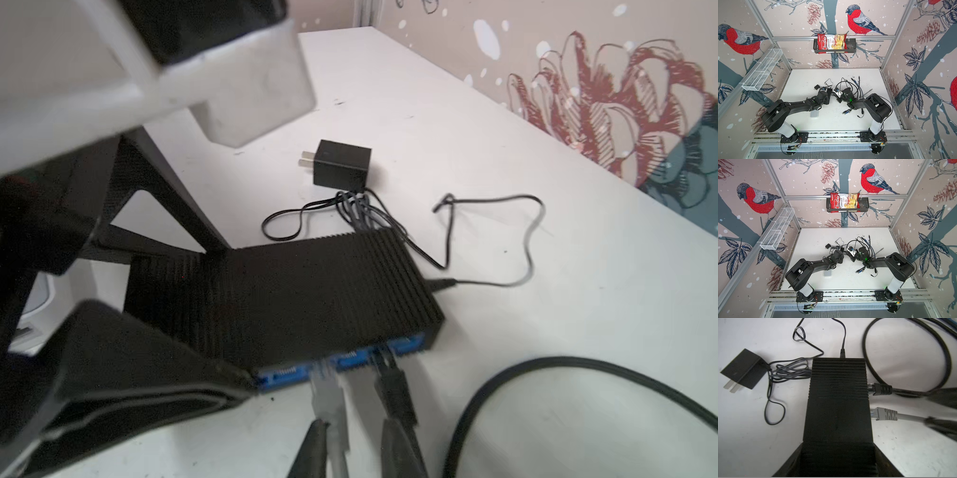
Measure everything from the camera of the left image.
How much lateral travel brings the tool tip in line with the power adapter at 340,163 (cm)? Use a full sentence.
Answer: Centering the tool tip on the power adapter at 340,163 calls for a sideways translation of 0.9 cm to the left.
Would a 50 cm advance of the TCP along its approach vector fall short of the power adapter at 340,163?
Answer: No
